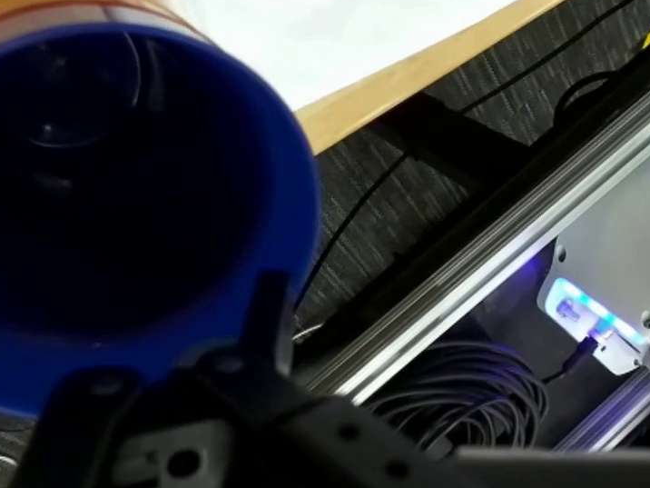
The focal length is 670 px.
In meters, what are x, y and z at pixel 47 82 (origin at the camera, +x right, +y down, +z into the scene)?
(-0.118, -0.069, 0.290)

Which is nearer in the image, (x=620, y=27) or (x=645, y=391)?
(x=645, y=391)

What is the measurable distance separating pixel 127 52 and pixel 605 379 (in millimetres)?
520

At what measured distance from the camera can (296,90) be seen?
352 millimetres

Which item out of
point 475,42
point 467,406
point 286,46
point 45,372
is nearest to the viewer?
point 45,372

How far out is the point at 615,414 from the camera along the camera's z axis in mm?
617

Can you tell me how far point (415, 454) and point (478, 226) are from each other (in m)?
0.396

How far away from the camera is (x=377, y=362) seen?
443 millimetres

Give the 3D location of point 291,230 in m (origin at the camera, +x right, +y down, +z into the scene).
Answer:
(-0.008, -0.004, 0.171)

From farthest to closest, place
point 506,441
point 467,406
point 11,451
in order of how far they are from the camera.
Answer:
point 11,451, point 506,441, point 467,406

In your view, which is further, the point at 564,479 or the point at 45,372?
the point at 45,372

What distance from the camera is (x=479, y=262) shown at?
448mm

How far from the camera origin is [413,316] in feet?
1.467

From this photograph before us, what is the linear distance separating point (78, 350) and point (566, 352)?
0.472 m

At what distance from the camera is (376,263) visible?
1.813 metres

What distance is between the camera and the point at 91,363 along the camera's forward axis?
0.555ft

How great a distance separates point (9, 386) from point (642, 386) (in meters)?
0.605

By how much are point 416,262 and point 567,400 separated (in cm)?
24.1

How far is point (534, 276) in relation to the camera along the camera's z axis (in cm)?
50.5

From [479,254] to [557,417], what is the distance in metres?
0.245

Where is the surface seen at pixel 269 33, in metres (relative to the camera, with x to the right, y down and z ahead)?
(-0.028, -0.106, 0.332)

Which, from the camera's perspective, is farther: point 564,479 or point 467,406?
point 467,406

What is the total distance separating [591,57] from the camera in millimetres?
1608
